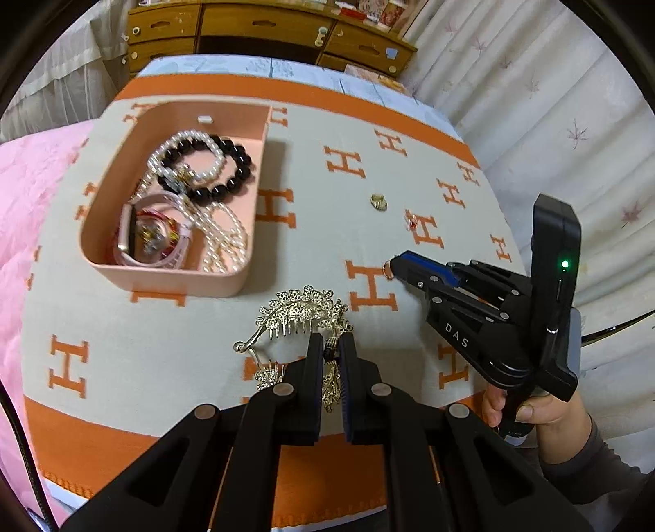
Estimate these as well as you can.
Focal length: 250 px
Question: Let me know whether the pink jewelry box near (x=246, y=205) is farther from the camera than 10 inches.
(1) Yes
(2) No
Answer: (2) No

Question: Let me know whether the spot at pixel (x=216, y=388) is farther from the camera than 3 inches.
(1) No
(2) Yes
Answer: (2) Yes

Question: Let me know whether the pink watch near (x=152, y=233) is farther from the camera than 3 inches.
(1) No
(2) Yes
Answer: (2) Yes

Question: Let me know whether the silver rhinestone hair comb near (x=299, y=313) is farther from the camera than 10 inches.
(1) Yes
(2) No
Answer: (2) No

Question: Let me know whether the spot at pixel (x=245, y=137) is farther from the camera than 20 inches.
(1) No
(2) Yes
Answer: (1) No

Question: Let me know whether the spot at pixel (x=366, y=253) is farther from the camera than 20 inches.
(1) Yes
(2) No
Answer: (2) No

